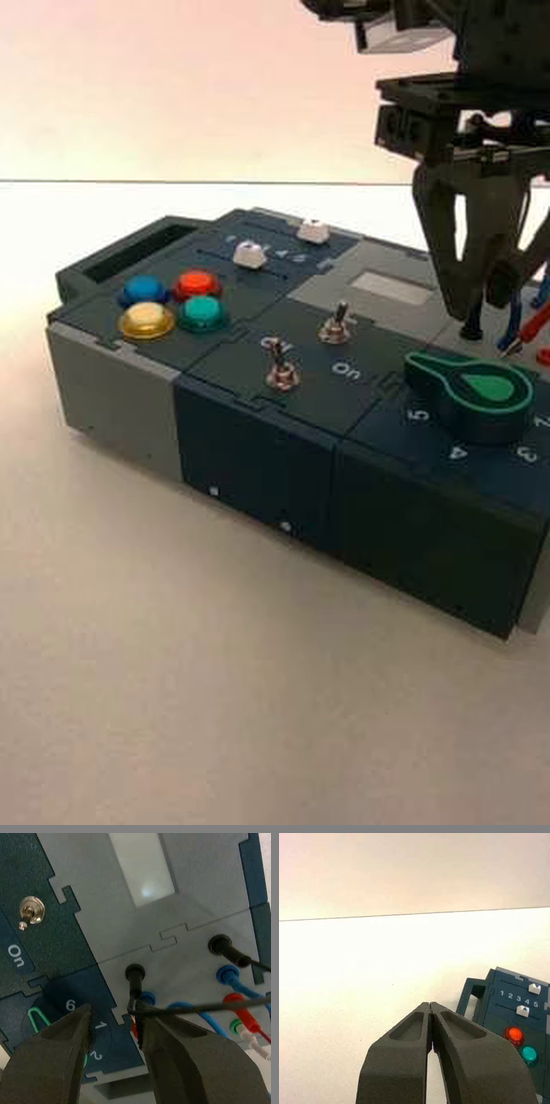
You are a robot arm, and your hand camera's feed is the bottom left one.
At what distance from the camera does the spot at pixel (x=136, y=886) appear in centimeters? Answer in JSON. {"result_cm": 14.3}
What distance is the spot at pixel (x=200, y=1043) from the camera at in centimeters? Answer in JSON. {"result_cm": 8.8}
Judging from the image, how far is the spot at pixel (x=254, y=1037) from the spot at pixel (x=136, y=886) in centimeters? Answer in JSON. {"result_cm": 13.5}
